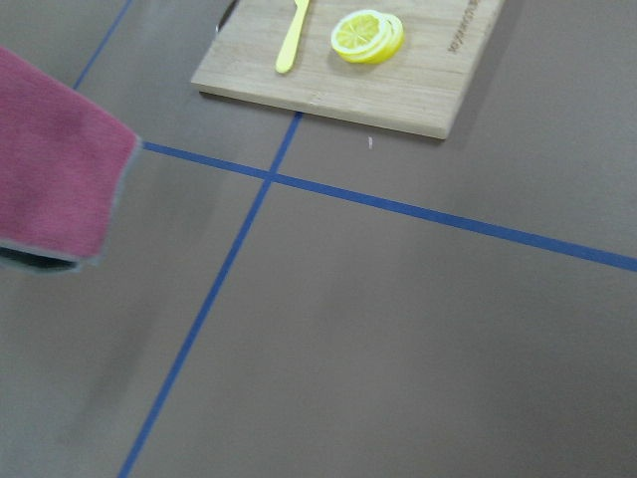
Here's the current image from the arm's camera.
- How far is the spot at <113, 255> from the spot at <427, 451>?
[a] 20.3 cm [b] 75.3 cm [c] 39.1 cm
- [c] 39.1 cm
- How far is the spot at <587, 159> from the spot at <335, 162>?
[a] 22.3 cm [b] 15.2 cm [c] 10.3 cm [d] 7.0 cm
- [a] 22.3 cm
- How far is the spot at <144, 199> from the spot at <229, 348>?
[a] 22.4 cm [b] 43.0 cm [c] 6.1 cm [d] 11.7 cm
- [a] 22.4 cm
- The spot at <229, 348> and the spot at <427, 451>: which of them is farther from the lens?
[a] the spot at <427, 451> [b] the spot at <229, 348>
- [b] the spot at <229, 348>
- Where along the depth axis is the spot at <587, 159>, counting from the camera?
[a] 37.8 cm [b] 80.6 cm
- [a] 37.8 cm
- How far away does the spot at <113, 255> sit from the point where this was shot?
[a] 225.1 cm [b] 25.4 cm [c] 108.8 cm [d] 52.6 cm
- [d] 52.6 cm
- Tell me the distance from the camera to the spot at <423, 193>.
[a] 41.8 cm [b] 13.8 cm [c] 24.0 cm
- [a] 41.8 cm
- Checking: how far is the spot at <335, 162> from my camera right now?
[a] 46.6 cm [b] 285.8 cm [c] 156.2 cm [d] 85.3 cm
- [a] 46.6 cm
